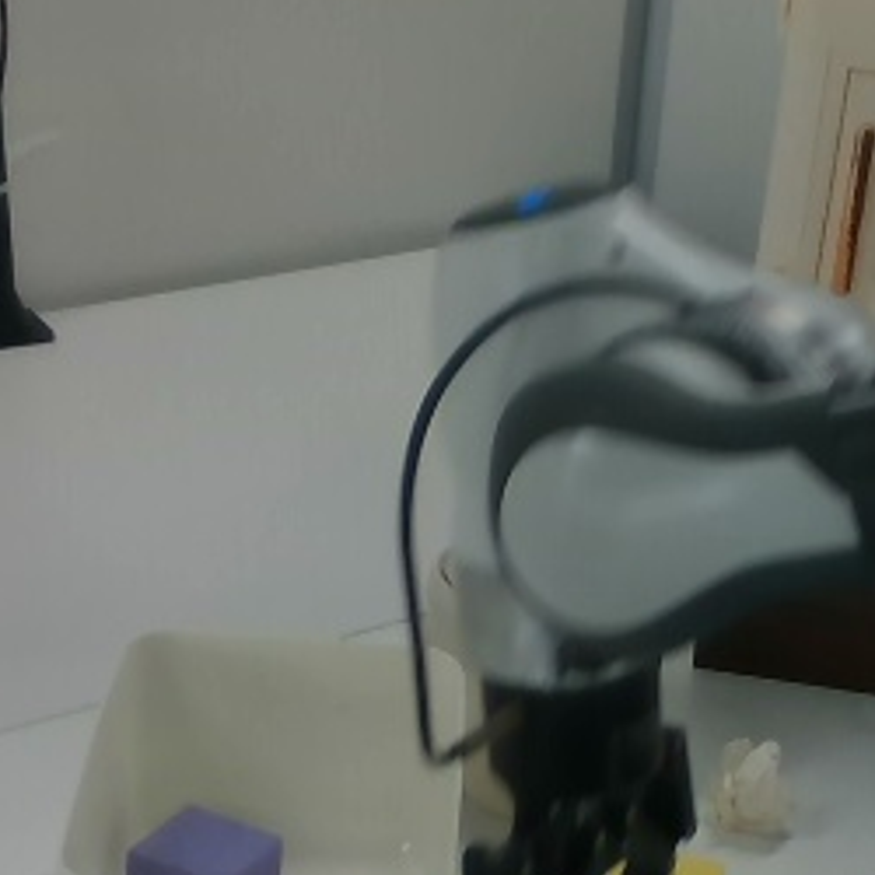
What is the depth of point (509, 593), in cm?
82.5
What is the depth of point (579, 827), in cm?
88.9
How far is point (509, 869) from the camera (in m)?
0.853
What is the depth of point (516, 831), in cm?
87.4
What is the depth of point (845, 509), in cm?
65.6
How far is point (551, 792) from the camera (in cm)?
86.7
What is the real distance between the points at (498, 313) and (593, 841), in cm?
22.8
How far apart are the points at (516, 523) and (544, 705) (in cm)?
16.0
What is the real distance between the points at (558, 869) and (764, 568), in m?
0.246
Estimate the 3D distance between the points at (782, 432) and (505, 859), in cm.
25.9
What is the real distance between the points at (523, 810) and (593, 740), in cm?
4.6
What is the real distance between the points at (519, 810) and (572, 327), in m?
0.207
